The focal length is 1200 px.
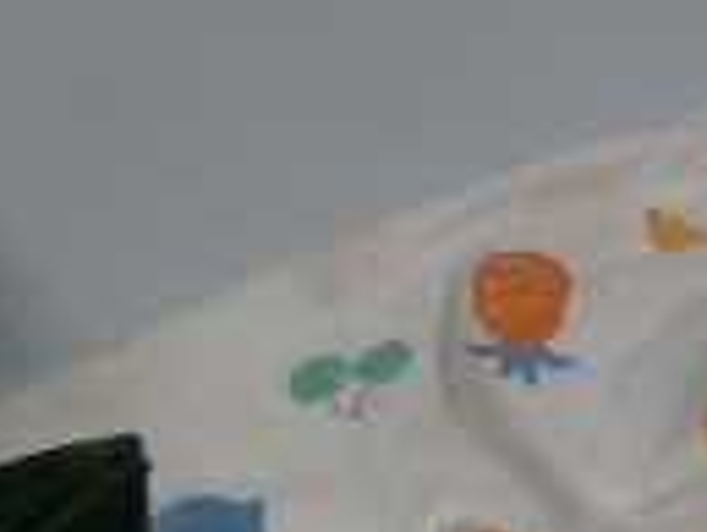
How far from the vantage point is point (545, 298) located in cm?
28.5

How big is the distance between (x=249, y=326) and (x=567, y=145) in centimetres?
9.7

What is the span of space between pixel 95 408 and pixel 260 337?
4.2 centimetres

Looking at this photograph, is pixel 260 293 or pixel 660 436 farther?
pixel 260 293

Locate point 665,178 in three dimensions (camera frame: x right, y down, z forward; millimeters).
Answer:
(80, -23, 301)

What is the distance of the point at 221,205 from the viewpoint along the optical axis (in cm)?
34.9

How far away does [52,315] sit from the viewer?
1.106 ft

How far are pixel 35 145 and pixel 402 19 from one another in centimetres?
11.7

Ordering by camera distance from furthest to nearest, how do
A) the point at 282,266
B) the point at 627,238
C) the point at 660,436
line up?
the point at 282,266
the point at 627,238
the point at 660,436

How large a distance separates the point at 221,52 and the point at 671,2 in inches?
5.60

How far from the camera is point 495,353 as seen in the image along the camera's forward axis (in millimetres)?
280

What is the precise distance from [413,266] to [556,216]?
38mm

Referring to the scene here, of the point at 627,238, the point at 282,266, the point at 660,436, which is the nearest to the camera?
the point at 660,436

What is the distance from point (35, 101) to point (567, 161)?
0.597ft

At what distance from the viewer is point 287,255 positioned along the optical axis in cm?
32.7

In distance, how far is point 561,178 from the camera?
0.309 metres

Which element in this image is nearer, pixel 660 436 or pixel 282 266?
pixel 660 436

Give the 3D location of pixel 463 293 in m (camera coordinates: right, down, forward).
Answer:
(0.028, 0.007, 0.296)

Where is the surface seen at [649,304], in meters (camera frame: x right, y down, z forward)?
(0.068, 0.008, 0.270)

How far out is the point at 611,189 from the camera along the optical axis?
0.305m

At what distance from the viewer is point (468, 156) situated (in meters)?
0.334

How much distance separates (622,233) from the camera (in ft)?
0.967
